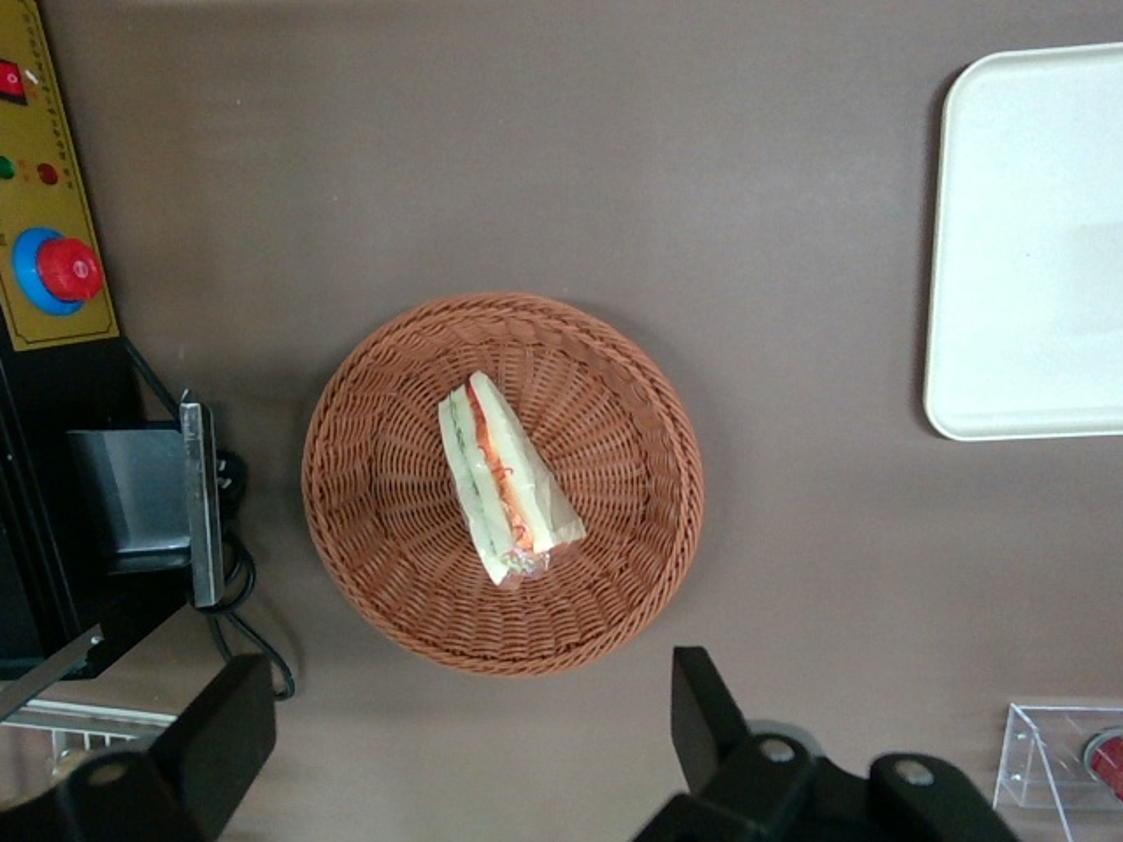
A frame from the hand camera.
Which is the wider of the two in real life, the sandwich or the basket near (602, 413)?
basket
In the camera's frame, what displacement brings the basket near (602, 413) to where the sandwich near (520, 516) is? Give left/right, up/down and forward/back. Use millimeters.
56 to the left, 67 down, 86 back
